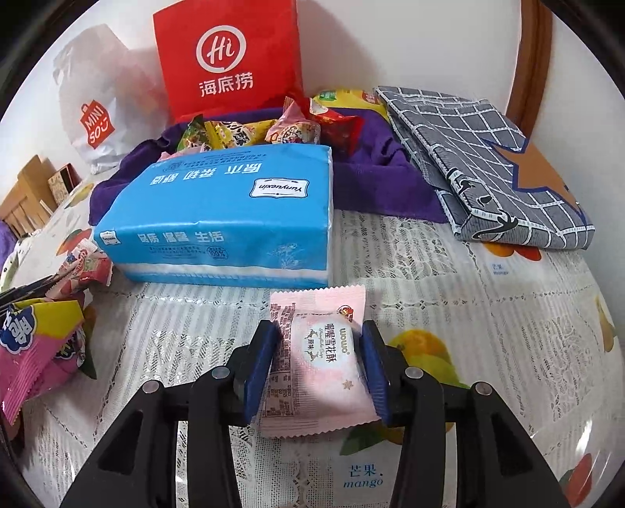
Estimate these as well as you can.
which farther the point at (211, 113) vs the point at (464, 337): the point at (211, 113)
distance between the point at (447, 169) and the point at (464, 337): 13.1 centimeters
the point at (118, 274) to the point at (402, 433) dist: 22.6 centimeters
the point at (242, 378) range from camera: 7.2 centimeters
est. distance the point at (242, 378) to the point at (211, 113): 40.7 centimeters
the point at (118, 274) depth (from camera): 15.0 centimeters
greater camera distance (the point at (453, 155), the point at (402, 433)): the point at (453, 155)
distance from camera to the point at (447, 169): 16.5 centimeters
